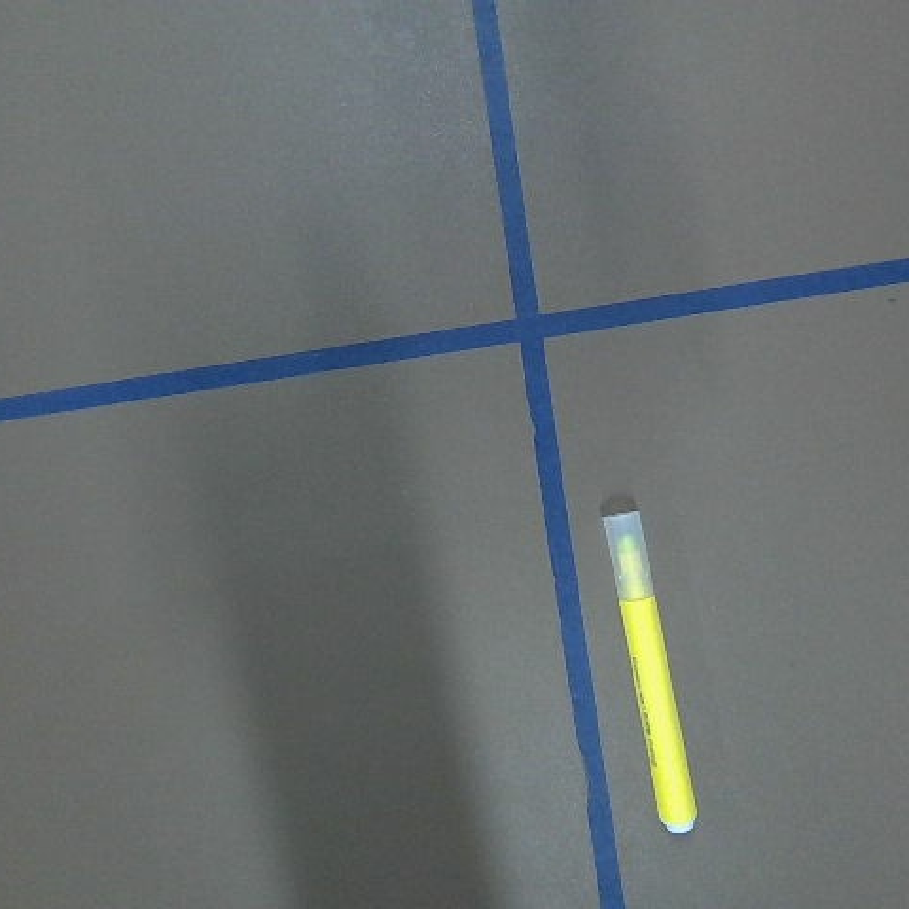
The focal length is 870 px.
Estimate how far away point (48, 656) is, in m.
0.39
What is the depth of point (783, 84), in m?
0.37
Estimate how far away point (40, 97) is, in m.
0.39
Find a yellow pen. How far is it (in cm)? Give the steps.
Pixel: (627, 544)
Opposite edges: (622, 513), (681, 831)
Span in pixels = sqrt((681 - 622)**2 + (831 - 513)**2) = 323 px
True span ~ 13.4 cm
Depth = focal length * true span / span in pixels = 870 * 13.4 / 323 = 36.1 cm
